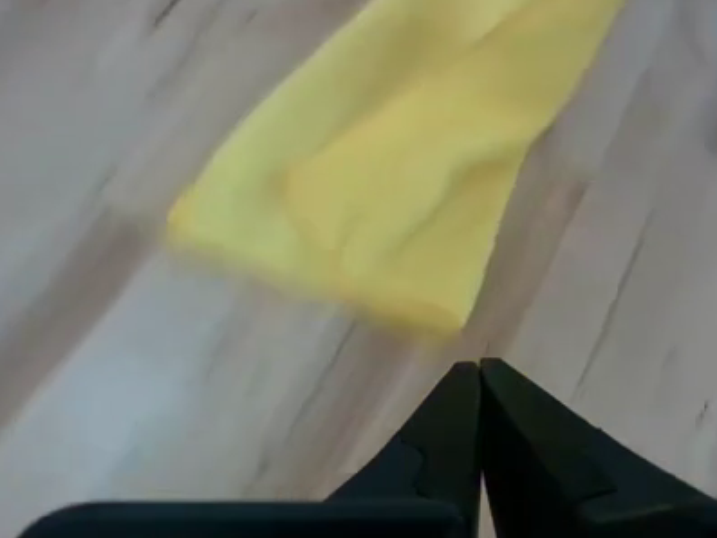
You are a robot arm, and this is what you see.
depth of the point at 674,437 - 0.307m
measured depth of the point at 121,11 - 0.329m
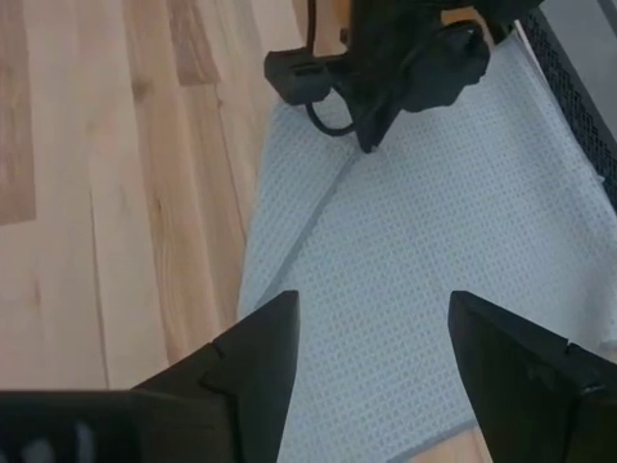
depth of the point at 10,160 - 0.377m
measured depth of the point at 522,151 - 0.432m
